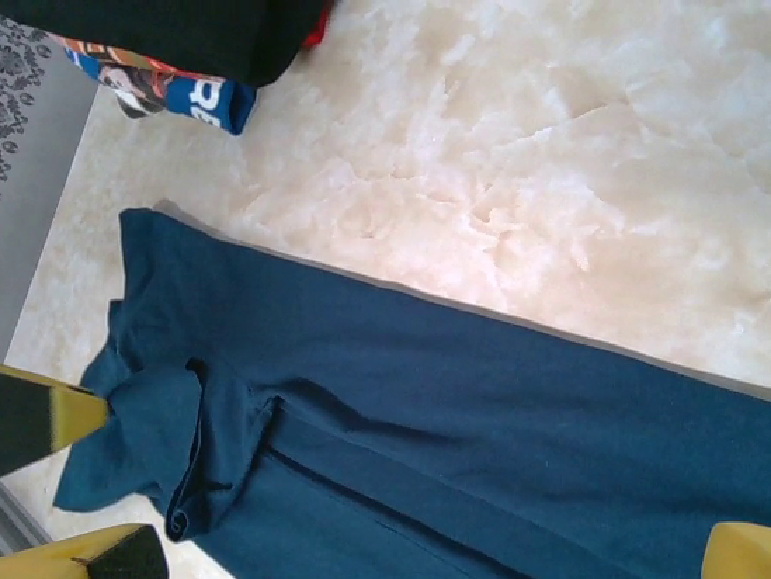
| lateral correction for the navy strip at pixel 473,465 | right |
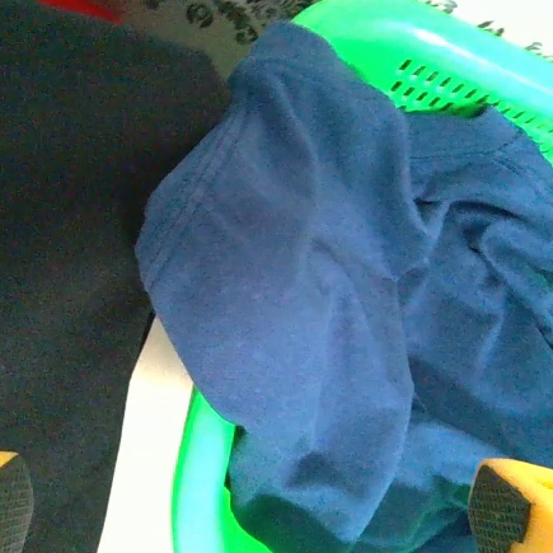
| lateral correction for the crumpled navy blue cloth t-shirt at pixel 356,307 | right |
